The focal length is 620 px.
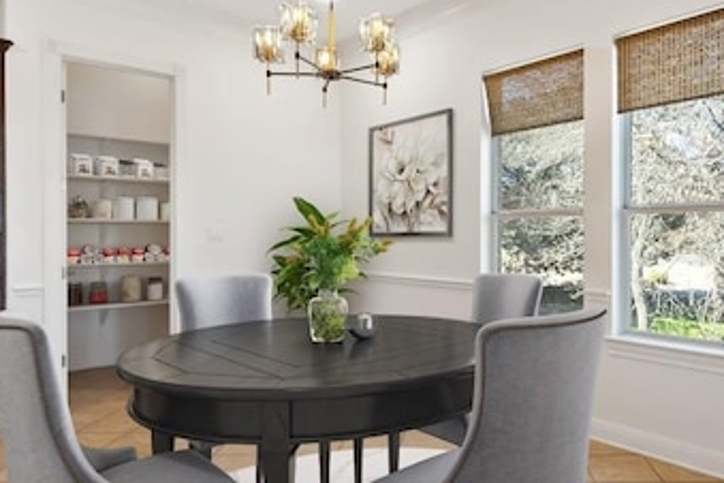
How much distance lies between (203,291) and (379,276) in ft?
8.03

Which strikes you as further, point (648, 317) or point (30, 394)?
point (648, 317)

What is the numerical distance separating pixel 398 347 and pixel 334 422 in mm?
545

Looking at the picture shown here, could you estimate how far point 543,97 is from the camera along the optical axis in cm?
383

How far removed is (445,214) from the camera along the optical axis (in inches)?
179

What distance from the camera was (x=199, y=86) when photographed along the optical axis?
199 inches

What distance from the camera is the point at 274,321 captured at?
285 centimetres

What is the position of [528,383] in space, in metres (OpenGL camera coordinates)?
(0.37, -0.31, -1.29)

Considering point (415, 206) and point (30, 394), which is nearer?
point (30, 394)

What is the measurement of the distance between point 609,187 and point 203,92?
127 inches

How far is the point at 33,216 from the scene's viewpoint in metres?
4.43

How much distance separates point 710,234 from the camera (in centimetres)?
296

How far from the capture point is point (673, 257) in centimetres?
314

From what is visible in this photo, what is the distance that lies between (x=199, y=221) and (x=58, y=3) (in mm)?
1682

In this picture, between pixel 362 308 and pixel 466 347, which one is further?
pixel 362 308

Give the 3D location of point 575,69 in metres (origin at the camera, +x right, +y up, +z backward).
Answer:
(1.31, 1.05, -3.61)

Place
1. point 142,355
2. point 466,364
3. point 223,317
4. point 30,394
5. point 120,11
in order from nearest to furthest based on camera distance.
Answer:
point 30,394 → point 466,364 → point 142,355 → point 223,317 → point 120,11

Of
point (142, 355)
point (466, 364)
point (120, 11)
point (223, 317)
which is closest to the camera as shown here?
point (466, 364)

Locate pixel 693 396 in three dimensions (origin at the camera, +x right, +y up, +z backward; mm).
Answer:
(1706, -800, -2909)

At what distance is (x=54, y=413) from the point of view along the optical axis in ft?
4.87

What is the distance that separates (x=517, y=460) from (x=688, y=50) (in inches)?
102

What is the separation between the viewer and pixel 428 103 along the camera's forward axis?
4.71 metres

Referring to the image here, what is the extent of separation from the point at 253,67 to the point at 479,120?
6.69ft
